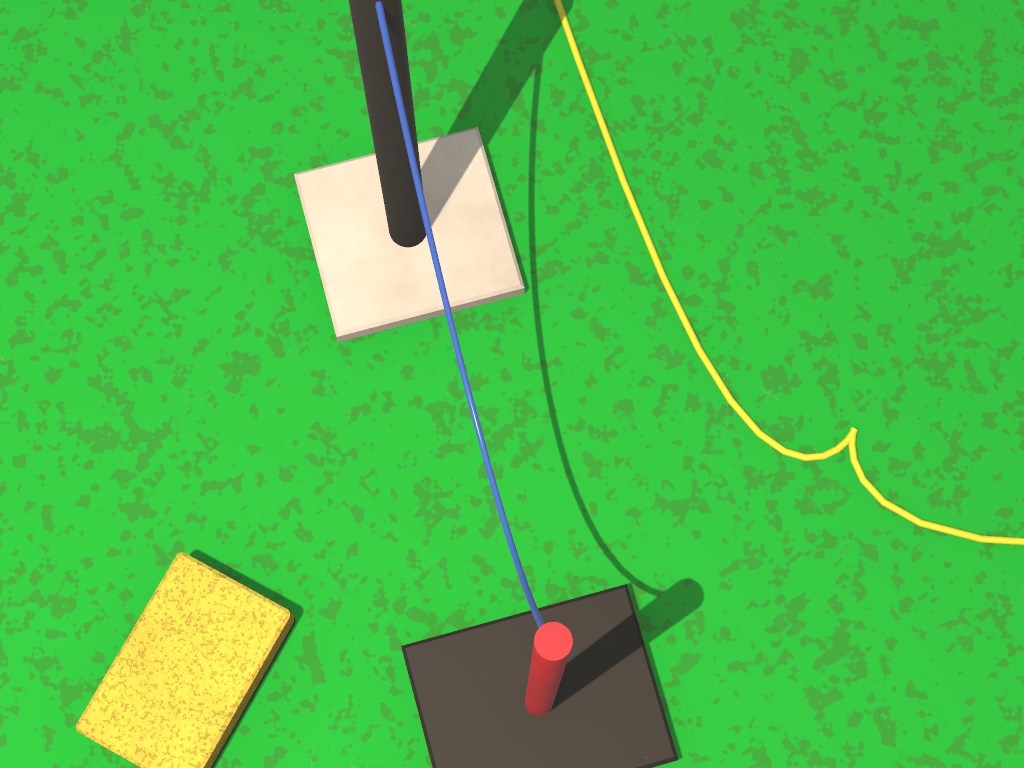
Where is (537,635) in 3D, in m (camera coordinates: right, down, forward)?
(0.010, 0.098, 0.712)

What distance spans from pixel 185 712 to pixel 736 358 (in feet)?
1.189

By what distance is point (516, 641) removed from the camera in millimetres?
986

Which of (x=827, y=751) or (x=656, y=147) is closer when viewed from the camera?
(x=827, y=751)

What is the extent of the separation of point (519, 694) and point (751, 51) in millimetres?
406

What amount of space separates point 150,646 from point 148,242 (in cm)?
23.9

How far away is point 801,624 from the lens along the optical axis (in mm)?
1004

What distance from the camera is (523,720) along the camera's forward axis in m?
0.975

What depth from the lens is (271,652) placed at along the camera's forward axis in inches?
38.44

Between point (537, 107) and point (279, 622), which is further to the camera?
point (537, 107)

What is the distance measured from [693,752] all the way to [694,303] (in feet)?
0.831

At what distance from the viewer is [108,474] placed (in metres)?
1.023

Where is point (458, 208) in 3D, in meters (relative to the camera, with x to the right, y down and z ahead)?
(-0.031, -0.101, 1.049)

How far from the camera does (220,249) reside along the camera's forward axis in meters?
1.057

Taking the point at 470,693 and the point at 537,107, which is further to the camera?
the point at 537,107

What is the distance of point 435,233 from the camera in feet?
3.427

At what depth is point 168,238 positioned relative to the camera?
1.059 m
